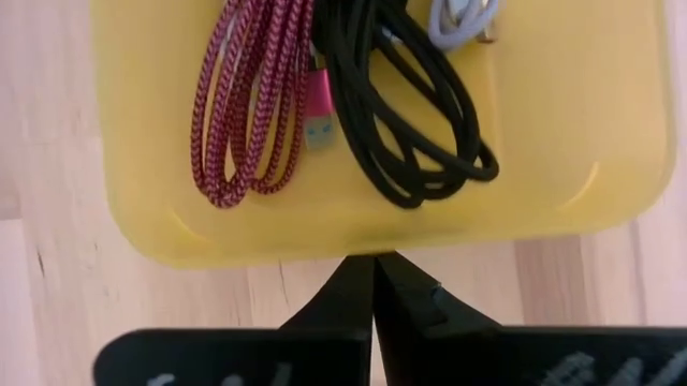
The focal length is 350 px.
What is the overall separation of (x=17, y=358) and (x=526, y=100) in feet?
0.793

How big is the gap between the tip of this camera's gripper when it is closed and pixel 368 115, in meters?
0.044

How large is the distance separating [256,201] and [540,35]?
5.34 inches

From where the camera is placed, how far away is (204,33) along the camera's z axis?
0.145 m

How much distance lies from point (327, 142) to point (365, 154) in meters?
0.030

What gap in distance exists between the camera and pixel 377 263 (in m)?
0.088

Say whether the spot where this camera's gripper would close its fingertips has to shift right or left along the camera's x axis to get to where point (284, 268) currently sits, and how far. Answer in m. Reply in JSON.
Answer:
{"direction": "left", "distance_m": 0.034}

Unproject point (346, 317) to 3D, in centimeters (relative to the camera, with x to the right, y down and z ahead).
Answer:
(0.1, 2.1, 6.1)

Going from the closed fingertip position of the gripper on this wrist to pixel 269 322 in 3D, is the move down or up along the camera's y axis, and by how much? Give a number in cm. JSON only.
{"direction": "down", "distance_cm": 3.6}

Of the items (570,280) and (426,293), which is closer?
(426,293)

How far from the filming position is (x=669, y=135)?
0.141 meters

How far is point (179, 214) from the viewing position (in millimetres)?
145

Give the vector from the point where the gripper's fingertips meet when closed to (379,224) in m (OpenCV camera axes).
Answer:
(0.006, -0.006, 0.034)

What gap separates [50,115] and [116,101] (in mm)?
30

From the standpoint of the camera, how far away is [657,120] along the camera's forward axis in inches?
5.55

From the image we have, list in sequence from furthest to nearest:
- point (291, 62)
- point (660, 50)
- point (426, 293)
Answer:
point (660, 50) > point (291, 62) > point (426, 293)

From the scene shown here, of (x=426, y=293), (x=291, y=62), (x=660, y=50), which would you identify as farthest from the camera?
(x=660, y=50)

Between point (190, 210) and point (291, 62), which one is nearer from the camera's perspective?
point (291, 62)

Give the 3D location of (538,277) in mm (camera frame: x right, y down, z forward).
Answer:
(85, 35, 148)

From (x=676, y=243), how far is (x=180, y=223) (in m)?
0.211

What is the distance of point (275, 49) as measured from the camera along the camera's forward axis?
107mm

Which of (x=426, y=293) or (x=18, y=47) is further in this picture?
(x=18, y=47)

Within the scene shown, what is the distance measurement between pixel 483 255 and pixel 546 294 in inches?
1.28

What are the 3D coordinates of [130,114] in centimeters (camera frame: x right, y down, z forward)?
(-8.8, -3.4, 14.5)

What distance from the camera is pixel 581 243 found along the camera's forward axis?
0.148 metres

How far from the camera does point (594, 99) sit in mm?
142

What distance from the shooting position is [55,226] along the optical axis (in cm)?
14.7
